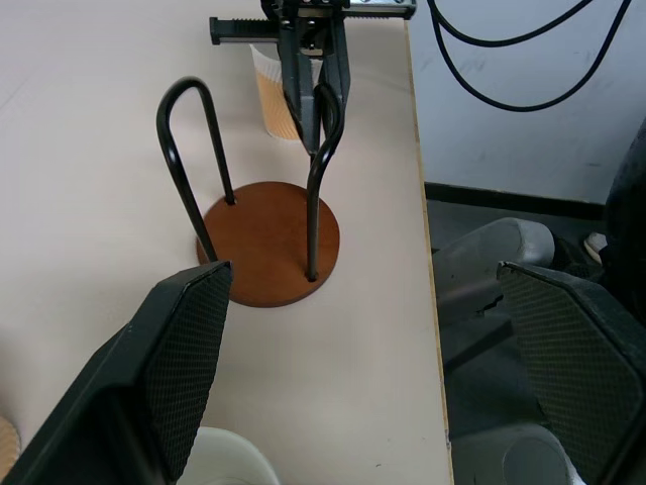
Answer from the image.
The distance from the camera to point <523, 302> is 9.3cm.
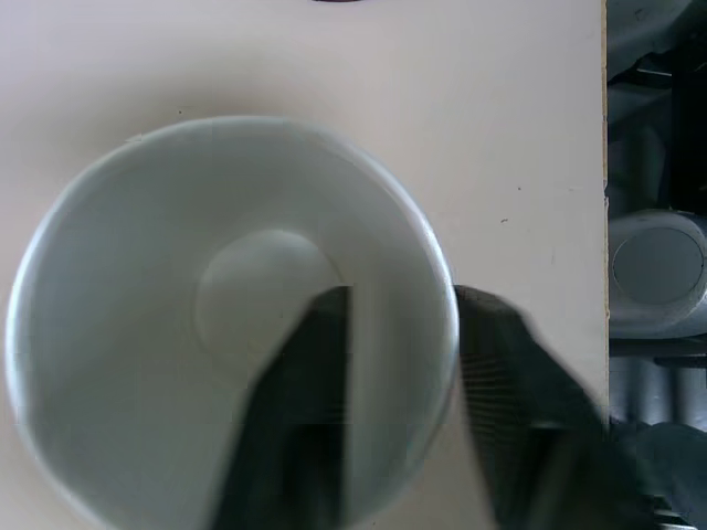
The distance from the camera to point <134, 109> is 17.3cm.
